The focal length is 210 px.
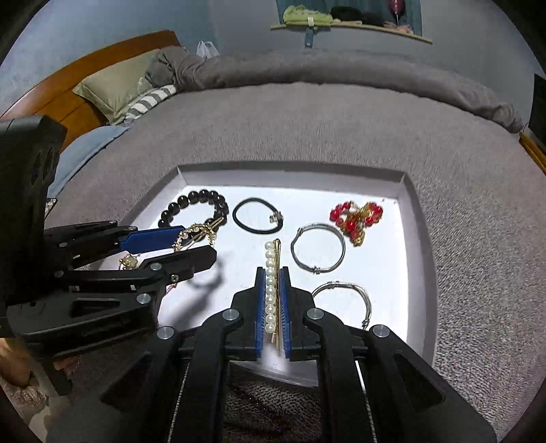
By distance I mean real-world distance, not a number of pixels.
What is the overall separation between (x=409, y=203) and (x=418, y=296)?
89 millimetres

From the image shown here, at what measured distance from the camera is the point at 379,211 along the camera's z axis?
0.181m

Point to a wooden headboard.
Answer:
(68, 75)

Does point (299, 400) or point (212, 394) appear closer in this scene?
point (212, 394)

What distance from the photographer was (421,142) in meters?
0.276

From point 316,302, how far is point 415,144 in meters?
0.312

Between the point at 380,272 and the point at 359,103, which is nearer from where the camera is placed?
the point at 380,272

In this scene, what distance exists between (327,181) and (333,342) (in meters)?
0.180

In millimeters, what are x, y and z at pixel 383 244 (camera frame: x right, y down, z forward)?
(99, 18, 165)

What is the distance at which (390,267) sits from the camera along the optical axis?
0.486 ft

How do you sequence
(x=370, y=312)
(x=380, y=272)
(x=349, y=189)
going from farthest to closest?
(x=349, y=189)
(x=380, y=272)
(x=370, y=312)

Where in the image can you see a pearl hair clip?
(270, 286)

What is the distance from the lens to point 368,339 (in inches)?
2.46

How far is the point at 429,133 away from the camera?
0.296 meters

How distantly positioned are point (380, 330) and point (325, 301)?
8.0 cm

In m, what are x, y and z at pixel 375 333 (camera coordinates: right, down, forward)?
(0.039, 0.040, 0.063)

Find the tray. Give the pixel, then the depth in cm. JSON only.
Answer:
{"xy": [415, 239], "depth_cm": 14.1}

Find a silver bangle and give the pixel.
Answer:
[317,247]

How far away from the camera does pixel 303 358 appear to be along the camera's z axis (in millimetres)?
62

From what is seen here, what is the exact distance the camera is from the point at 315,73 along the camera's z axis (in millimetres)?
569

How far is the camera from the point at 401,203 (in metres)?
0.180

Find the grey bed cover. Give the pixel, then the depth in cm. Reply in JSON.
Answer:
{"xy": [307, 130], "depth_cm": 34.1}
